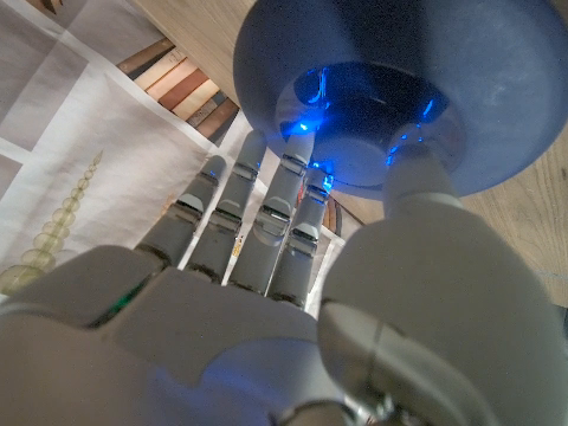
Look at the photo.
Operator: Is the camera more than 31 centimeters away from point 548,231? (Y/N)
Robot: Y
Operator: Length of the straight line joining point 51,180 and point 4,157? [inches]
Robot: 1.9
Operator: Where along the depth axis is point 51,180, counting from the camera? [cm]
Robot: 32.9
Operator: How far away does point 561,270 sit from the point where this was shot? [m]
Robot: 0.541
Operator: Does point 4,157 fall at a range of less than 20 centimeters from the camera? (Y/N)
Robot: N
